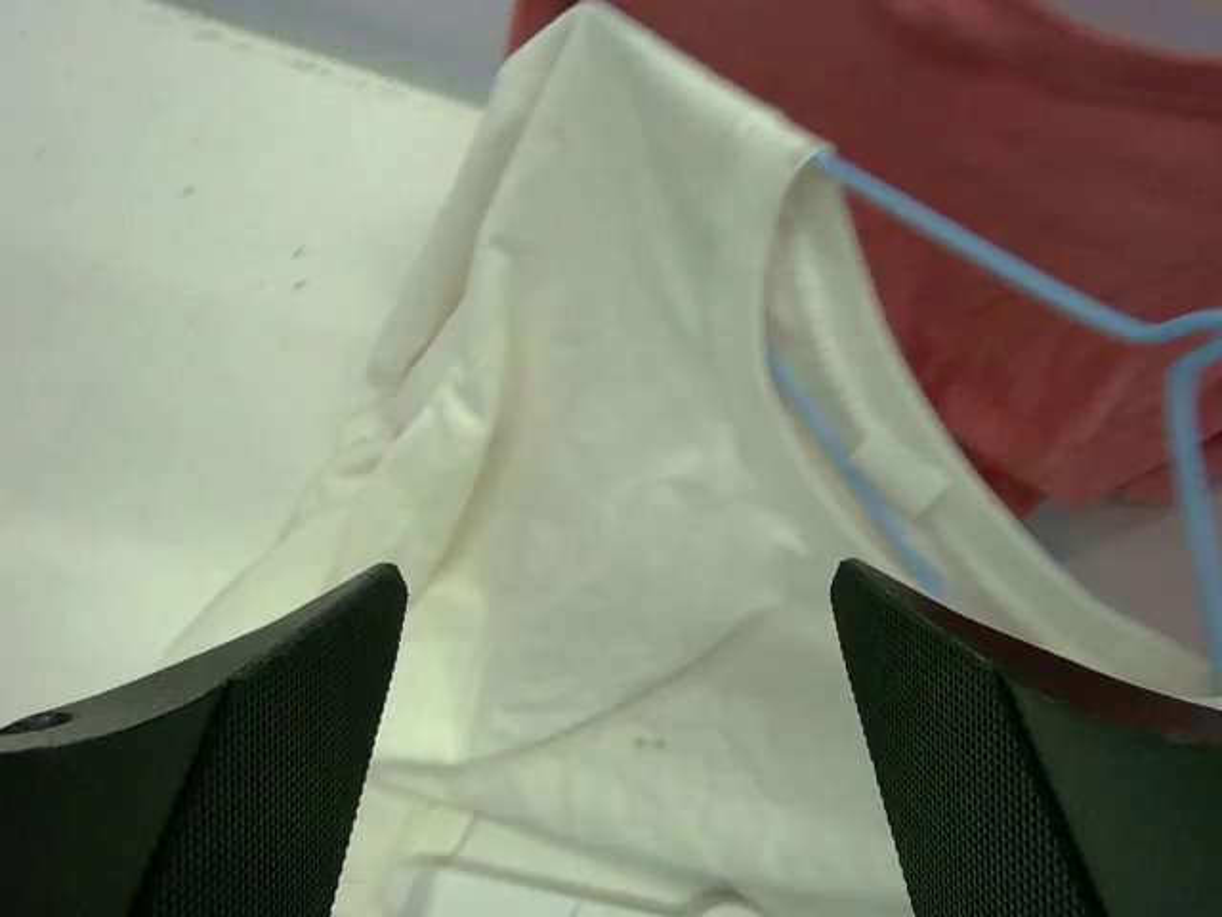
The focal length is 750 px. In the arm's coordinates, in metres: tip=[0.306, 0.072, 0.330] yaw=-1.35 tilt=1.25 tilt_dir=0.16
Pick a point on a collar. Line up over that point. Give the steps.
Collar: pixel (841, 413)
Spot straight below the gripper: (541, 676)
Gap right in the picture: about 0.089 m
Gap up in the picture: about 0.074 m
Picture right, in the arm's axes = (cos(yaw), sin(yaw)) = (cos(-1.35), sin(-1.35)) = (0.219, -0.976)
Picture up, in the arm's axes = (-sin(yaw), cos(yaw)) = (0.976, 0.219)
Move = gap right * picture right + gap up * picture up = 0.089 * (0.219, -0.976) + 0.074 * (0.976, 0.219) = (0.092, -0.071) m
Goal = tip + move = (0.306, 0.072) + (0.092, -0.071) = (0.398, 0.001) m
Distance to move = sqrt(0.092^2 + (-0.071)^2) = 0.116 m
Already lined up (within 0.02 m)? 0.116 >= 0.02, so no
